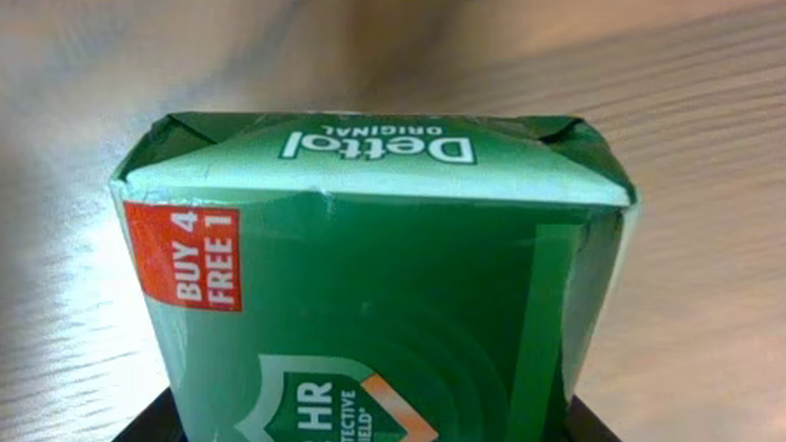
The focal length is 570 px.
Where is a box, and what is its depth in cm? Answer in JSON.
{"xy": [374, 253], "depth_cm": 5.4}
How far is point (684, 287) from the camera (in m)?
0.19
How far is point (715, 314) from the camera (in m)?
0.20
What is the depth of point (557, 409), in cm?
6.4
